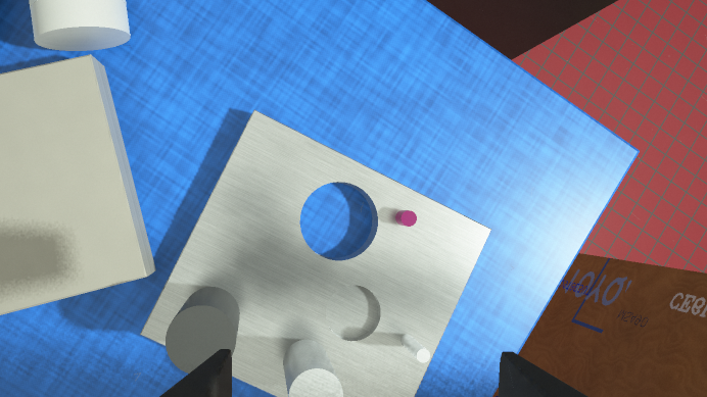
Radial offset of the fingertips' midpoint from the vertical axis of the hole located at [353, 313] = 26 millimeters
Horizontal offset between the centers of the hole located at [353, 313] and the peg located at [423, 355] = 31 millimeters
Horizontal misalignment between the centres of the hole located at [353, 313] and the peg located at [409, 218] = 54 millimeters
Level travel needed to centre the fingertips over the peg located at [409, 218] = 59 millimeters
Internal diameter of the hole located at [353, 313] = 28 millimeters
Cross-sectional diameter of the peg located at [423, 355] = 6 millimeters
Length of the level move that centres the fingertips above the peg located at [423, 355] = 57 millimeters
